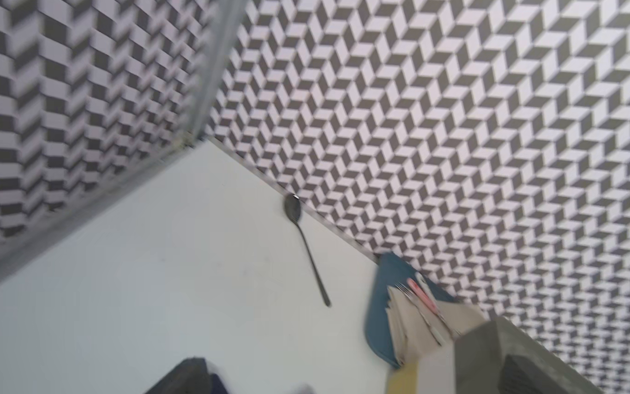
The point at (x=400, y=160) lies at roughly 0.52 m from the camera.
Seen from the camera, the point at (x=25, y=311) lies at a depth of 0.34 m.
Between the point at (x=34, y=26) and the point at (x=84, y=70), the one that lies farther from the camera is the point at (x=84, y=70).
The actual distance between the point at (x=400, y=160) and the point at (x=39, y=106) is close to 0.46 m.
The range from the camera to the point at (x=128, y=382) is 0.35 m.
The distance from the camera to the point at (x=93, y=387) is 0.33 m.
